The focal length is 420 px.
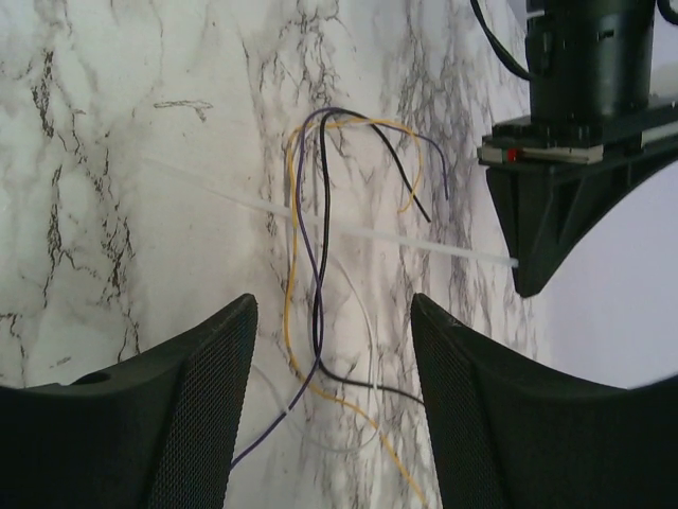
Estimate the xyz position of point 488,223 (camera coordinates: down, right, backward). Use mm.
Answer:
(-36, 161, -453)

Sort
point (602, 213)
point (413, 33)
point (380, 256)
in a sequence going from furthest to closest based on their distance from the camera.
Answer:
1. point (413, 33)
2. point (380, 256)
3. point (602, 213)

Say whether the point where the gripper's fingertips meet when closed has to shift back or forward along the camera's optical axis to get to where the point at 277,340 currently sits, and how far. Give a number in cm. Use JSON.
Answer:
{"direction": "forward", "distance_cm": 5.8}

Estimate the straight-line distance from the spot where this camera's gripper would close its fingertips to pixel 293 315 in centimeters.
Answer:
7.2

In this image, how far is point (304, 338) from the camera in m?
0.222

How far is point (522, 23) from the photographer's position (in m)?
0.687

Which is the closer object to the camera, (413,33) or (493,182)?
(493,182)

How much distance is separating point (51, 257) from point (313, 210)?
132 millimetres

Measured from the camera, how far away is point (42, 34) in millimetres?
141

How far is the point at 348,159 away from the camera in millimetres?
268

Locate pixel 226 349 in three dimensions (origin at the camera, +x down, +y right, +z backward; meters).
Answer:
(0.025, -0.031, -0.113)

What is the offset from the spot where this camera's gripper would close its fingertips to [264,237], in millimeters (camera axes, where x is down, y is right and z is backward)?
(-28, -33, -58)

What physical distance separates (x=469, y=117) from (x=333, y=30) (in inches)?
8.87

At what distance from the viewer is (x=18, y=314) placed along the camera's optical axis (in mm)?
128

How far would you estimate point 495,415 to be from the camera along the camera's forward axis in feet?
0.246

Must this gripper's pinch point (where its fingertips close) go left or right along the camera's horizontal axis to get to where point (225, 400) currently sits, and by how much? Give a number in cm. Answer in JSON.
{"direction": "left", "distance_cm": 2.6}

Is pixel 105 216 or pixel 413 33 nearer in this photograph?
pixel 105 216

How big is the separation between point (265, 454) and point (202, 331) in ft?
0.370

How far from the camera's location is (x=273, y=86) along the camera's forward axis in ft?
0.734

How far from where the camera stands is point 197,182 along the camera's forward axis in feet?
0.596

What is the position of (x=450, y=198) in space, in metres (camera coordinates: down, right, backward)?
(-0.053, 0.101, -0.383)

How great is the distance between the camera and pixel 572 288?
2.045 ft

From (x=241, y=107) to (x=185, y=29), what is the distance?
40mm

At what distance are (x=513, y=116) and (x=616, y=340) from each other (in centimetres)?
34.6

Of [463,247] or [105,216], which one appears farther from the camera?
[463,247]

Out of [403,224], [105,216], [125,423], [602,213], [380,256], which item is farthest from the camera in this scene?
[403,224]

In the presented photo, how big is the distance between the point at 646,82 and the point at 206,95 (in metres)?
0.217
